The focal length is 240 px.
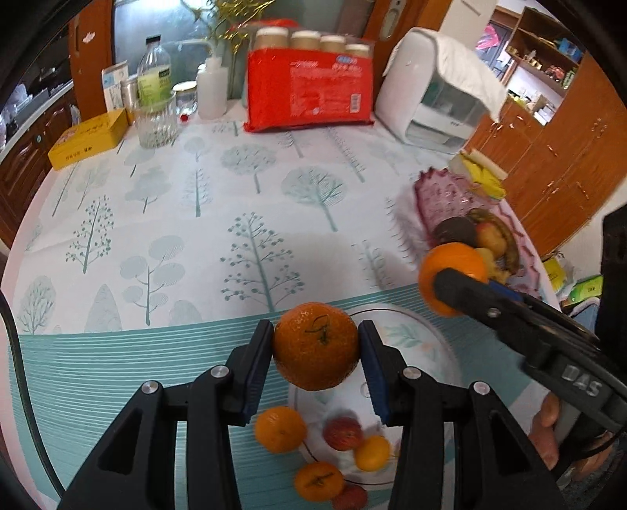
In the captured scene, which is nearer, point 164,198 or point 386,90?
point 164,198

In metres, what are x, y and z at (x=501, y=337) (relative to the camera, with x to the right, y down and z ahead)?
(0.084, 0.032, 0.079)

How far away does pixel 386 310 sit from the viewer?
258mm

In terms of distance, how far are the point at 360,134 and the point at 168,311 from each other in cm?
48.0

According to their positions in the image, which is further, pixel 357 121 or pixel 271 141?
pixel 357 121

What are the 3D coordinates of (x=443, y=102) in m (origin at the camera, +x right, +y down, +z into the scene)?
(0.292, -0.365, 0.386)

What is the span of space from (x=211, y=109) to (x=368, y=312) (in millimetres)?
461

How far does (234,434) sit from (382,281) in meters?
0.227

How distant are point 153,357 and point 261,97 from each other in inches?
15.62

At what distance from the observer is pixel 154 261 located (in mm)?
224

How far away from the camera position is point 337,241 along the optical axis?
29.1 centimetres

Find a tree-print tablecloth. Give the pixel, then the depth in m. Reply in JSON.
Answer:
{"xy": [243, 203], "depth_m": 0.290}

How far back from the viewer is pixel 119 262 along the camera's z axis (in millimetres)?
211

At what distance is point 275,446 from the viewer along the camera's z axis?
14.3cm

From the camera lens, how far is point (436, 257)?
12.7 centimetres

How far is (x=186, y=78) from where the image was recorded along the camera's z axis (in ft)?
1.115

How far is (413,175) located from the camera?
1.374 ft
